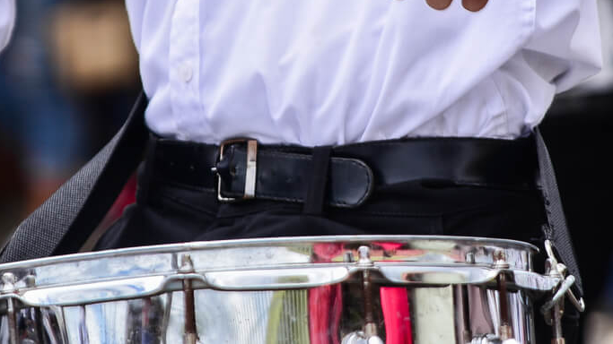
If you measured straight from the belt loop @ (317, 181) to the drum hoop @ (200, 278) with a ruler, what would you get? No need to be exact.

Estimated: 0.2 m.

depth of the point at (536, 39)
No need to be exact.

Looks like 1.3 m.

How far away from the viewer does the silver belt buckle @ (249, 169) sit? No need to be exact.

About 1.3 m from the camera.

